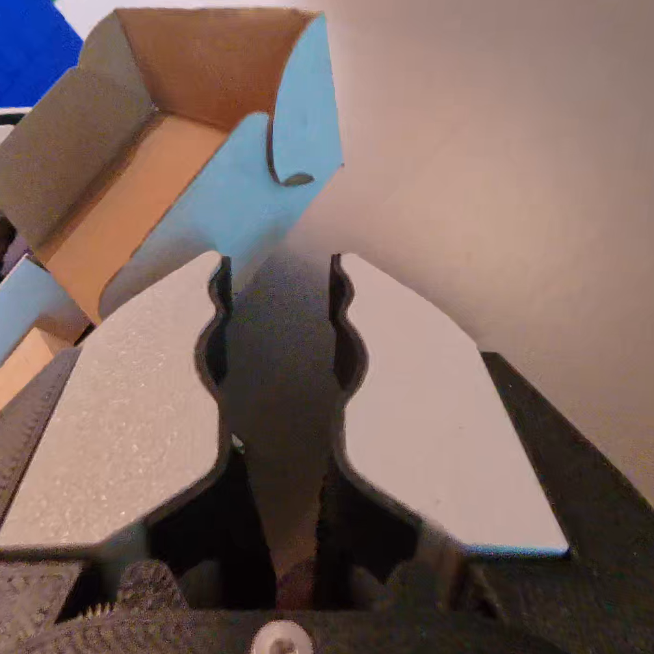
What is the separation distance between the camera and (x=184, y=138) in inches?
9.50

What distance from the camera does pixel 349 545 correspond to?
0.08 meters

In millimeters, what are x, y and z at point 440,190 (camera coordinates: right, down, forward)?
(46, -58, 224)

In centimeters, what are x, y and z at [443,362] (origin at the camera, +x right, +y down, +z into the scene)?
(1.9, 0.6, 9.5)

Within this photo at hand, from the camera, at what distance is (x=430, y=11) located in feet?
0.91

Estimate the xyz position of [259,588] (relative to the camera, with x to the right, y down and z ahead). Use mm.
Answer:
(-25, 90, 185)

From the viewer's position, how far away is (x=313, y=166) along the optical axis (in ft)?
0.56

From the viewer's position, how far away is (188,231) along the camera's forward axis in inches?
5.77

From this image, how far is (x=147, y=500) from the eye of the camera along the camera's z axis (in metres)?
0.07

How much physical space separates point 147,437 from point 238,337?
0.17m

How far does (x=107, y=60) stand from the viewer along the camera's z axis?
24.3 cm

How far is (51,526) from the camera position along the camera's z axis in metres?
0.06

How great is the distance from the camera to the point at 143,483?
70mm
